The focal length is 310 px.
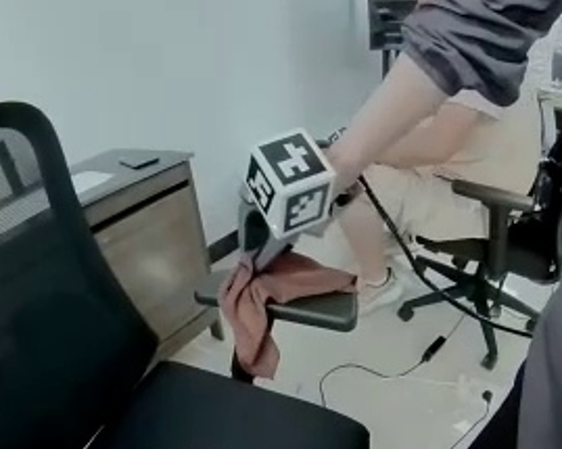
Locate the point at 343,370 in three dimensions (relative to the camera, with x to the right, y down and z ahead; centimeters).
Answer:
(23.9, 50.0, 105.3)

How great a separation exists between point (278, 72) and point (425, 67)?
4.962 ft

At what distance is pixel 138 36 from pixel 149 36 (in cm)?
4.3

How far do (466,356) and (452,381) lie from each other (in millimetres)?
143

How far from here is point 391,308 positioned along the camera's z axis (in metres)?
1.324

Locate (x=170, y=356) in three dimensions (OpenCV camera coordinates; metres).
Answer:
(-0.366, 0.441, 0.958)

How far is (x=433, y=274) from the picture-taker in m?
1.478

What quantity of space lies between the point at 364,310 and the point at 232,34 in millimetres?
1330

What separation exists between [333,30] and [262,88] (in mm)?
738

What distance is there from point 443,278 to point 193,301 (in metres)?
1.116

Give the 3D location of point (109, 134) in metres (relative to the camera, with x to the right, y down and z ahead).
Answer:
(-0.605, -0.359, 1.070)

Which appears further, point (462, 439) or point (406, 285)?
point (406, 285)

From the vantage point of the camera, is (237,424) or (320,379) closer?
(237,424)

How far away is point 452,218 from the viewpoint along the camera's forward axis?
0.964 m

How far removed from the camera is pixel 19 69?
77.8cm

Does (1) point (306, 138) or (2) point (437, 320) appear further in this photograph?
(2) point (437, 320)

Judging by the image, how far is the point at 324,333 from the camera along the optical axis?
1.210m

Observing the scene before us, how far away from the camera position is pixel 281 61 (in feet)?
5.443

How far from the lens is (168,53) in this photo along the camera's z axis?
1181 mm

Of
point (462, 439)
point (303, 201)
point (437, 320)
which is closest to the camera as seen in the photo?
point (303, 201)

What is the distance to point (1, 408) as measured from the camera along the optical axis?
0.256m

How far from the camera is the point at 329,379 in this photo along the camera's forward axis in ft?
3.359

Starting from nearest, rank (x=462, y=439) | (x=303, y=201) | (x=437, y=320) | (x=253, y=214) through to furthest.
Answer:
(x=303, y=201)
(x=253, y=214)
(x=462, y=439)
(x=437, y=320)
